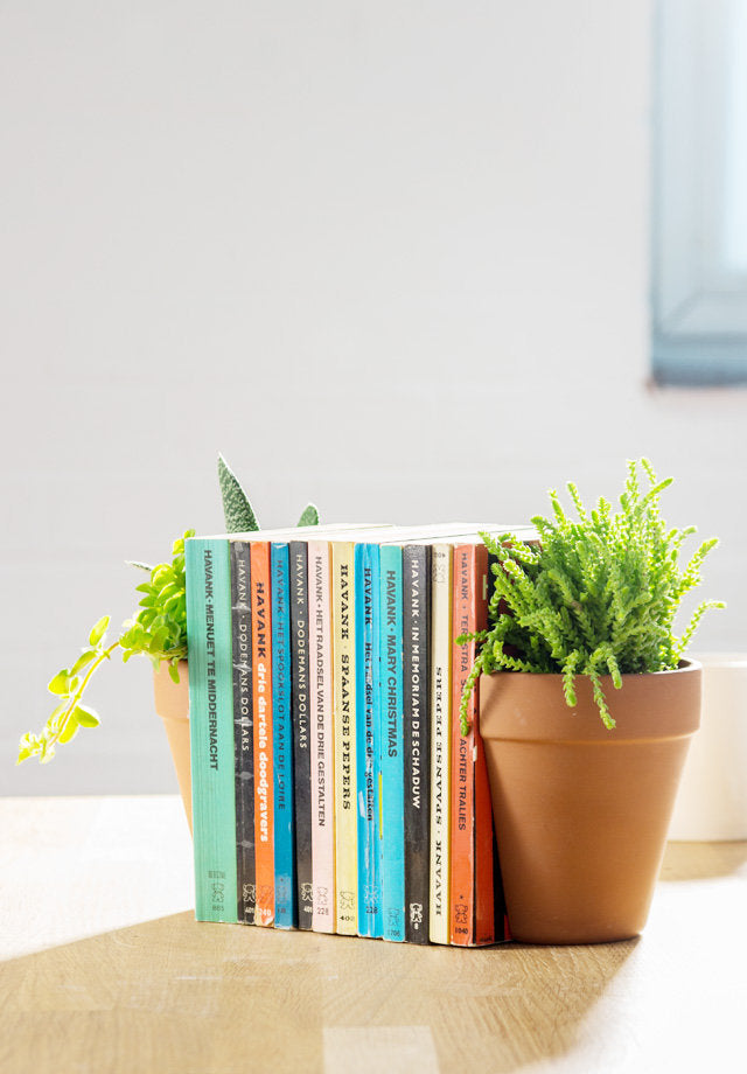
1. How long is it, the book spine seen at x=417, y=738? [cm] Roughly is fine. Spell it out.
eighteen centimetres
2. I'd like to know the width of the potted plant seen at x=588, y=711. [cm] Roughly is fine. Spell it out.
ten centimetres
3. 2 centimetres of clearance, enough for the blue book spine seen at x=393, y=745? True or false?
true
4. Which is largest, the blue book spine seen at x=393, y=745 or the terracotta flower pot seen at x=585, y=797?
the blue book spine
5. Which is bigger, really: the potted plant seen at x=588, y=711 or the orange book spine seen at x=470, y=768?
the potted plant
6. gripper aperture needed for the book spine seen at x=417, y=738? [cm] Roughly is fine. Spell it out.
one centimetre
7. width of the row of paperback books seen at x=340, y=733? [cm] Roughly is fine. Spell it out.
thirteen centimetres
